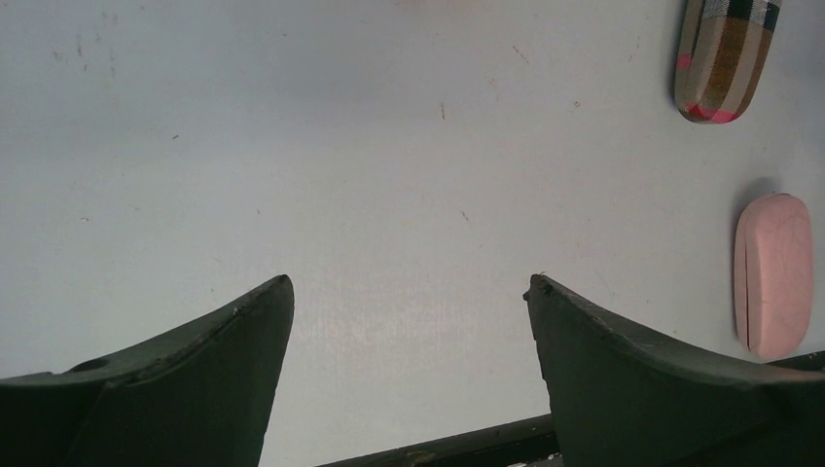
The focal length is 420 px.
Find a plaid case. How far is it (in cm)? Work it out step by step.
Pixel: (729, 26)
Edge pixels: (679, 49), (763, 66)
Span in the image = sqrt((763 - 679)^2 + (66 - 49)^2) = 86 px
Real span ≈ 5.9 cm
Distance = focal length * real span / span in the image = 420 * 5.9 / 86 = 28.8 cm
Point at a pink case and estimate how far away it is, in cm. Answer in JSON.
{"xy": [774, 238], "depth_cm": 36.0}
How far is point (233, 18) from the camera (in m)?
0.216
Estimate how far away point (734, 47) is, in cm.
28.9
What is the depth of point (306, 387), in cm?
26.9
